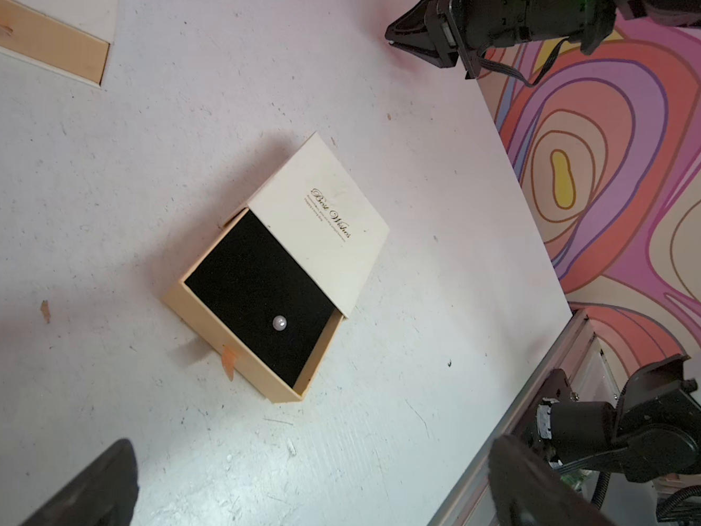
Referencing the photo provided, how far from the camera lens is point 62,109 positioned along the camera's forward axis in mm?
169

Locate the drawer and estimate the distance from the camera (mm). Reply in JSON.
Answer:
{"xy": [199, 321], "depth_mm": 177}

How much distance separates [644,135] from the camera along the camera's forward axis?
1.864 feet

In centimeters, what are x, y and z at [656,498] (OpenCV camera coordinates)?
(47.8, 34.9, 62.6)

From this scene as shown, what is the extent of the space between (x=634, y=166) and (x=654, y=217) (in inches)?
3.01

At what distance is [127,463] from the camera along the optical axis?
0.283ft

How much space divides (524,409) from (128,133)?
44.8cm

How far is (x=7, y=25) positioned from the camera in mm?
146

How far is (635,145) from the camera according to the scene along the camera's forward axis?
57.6 cm

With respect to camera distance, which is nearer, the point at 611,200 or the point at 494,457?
the point at 494,457

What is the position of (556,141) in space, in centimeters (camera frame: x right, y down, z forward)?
(34.0, -19.1, 63.8)

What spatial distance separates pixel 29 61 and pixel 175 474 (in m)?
0.211

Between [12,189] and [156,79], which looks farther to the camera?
[156,79]

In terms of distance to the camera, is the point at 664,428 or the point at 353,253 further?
the point at 664,428

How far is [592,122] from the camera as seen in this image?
0.603 m

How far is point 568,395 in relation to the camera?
19.04 inches

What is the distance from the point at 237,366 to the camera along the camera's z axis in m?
0.192

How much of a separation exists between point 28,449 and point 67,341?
0.041 metres
